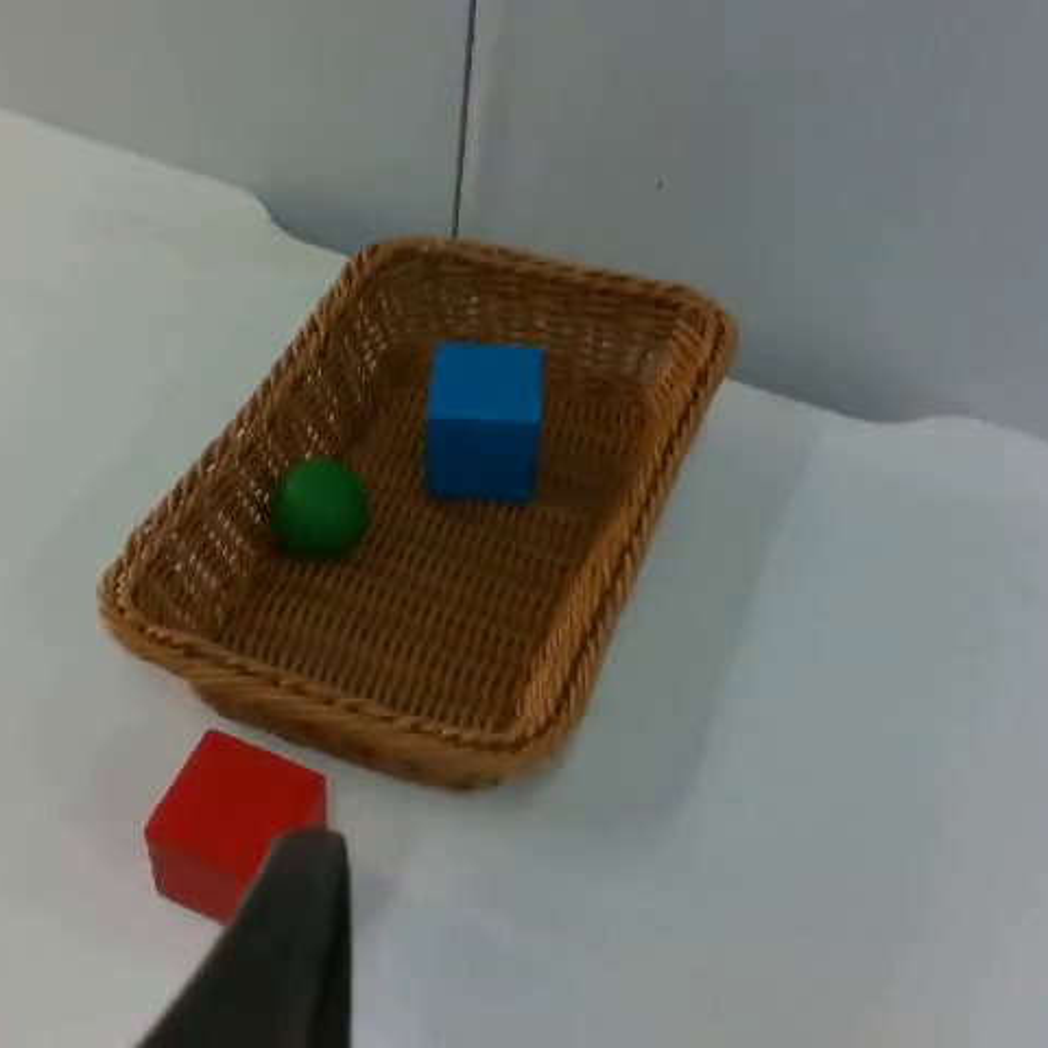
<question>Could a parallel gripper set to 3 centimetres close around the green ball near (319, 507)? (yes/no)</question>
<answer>No</answer>
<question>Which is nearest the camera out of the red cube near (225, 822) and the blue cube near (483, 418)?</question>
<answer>red cube</answer>
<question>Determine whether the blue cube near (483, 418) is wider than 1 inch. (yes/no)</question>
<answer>Yes</answer>
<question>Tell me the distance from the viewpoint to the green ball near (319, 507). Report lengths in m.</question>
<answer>0.569</answer>
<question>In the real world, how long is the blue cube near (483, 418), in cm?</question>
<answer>7.0</answer>
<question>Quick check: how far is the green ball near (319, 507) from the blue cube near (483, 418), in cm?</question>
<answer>8.1</answer>
